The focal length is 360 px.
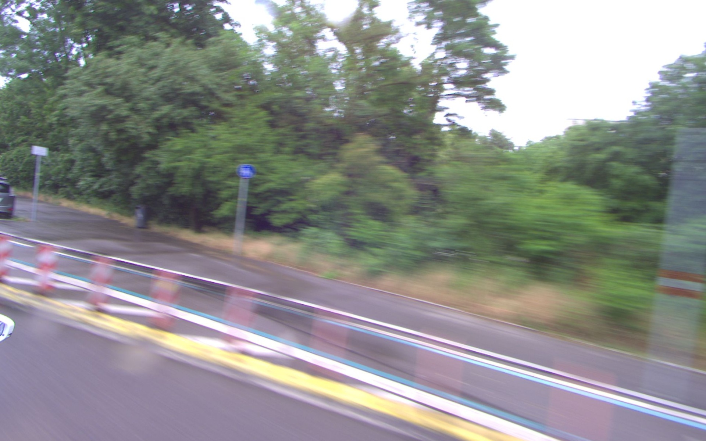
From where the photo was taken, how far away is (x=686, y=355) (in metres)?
5.41

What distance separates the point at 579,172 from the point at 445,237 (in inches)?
692

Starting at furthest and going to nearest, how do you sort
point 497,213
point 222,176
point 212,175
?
point 212,175, point 222,176, point 497,213

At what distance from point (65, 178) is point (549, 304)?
33.4m

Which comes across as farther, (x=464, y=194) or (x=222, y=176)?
(x=222, y=176)

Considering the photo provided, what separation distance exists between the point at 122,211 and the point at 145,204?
3.63 metres

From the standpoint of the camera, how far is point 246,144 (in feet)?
39.7

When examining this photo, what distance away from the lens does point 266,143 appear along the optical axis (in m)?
12.6

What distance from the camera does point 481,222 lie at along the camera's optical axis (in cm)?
804

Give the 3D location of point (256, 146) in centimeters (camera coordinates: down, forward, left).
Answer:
(-276, 1236, 334)

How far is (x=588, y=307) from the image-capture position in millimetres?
6365

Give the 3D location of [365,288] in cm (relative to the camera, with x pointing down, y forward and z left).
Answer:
(132, 855, -25)

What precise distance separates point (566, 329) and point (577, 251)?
183 centimetres

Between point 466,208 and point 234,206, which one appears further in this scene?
point 234,206

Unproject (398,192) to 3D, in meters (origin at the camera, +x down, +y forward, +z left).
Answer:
(-1.09, 10.84, -1.30)

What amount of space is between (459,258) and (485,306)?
1.90 m

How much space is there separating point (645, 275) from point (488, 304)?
2883 millimetres

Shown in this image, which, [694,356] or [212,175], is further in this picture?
[212,175]

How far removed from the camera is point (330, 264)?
972cm

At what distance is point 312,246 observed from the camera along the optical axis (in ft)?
34.6

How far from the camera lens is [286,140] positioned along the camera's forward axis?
1408cm

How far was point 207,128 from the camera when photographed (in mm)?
13671

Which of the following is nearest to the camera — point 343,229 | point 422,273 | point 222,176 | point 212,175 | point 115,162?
point 422,273
